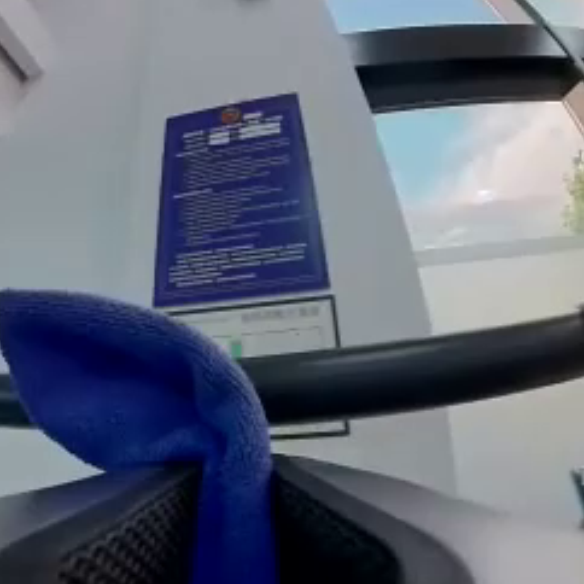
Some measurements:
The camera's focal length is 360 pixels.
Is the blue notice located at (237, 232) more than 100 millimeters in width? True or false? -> True.
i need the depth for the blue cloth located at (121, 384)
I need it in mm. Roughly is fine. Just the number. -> 107
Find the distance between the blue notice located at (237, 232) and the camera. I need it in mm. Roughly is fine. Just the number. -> 630
